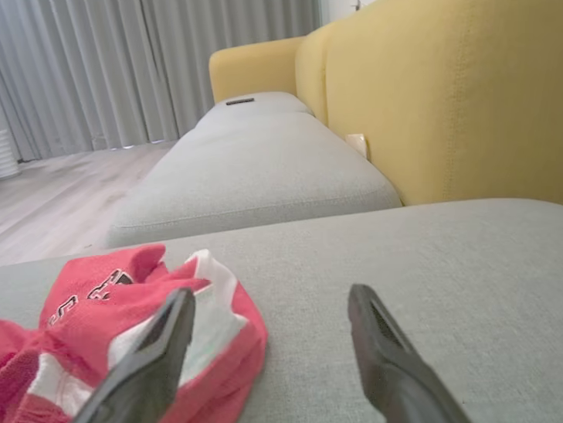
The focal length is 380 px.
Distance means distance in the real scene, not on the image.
The estimated distance from pixel (x=268, y=311) to pixel (x=523, y=355) is 6.8 inches.
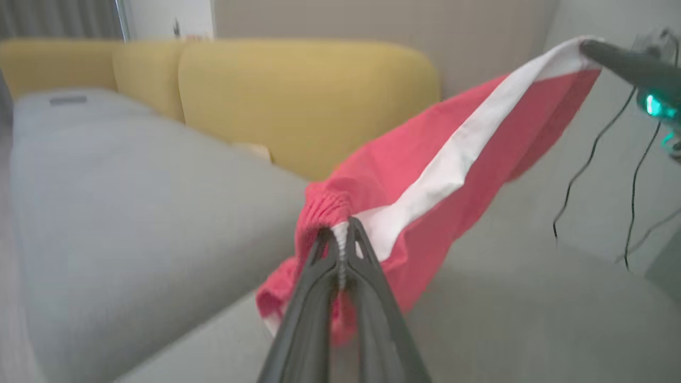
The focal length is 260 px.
The estimated distance from pixel (x=109, y=251) to pixel (x=131, y=165) is 11.8 inches.
